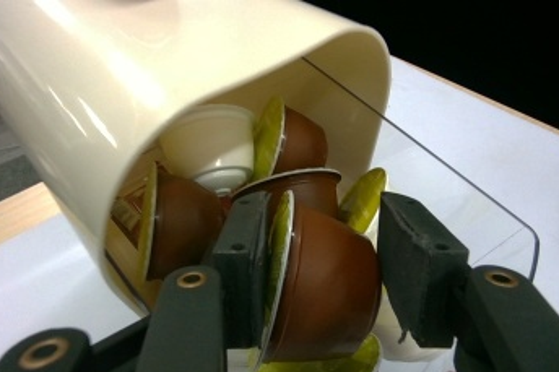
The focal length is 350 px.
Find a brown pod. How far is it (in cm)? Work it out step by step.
Pixel: (332, 280)
Edges: (315, 360), (343, 224)
Size in the image = √((343 - 315)² + (360 - 224)²) = 139 px
Real size ≈ 3.5 cm
Depth = focal length × real size / size in the image = 350 × 3.5 / 139 = 8.8 cm
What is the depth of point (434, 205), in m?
0.332
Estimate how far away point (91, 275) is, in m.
0.281
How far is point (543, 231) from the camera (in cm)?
31.4
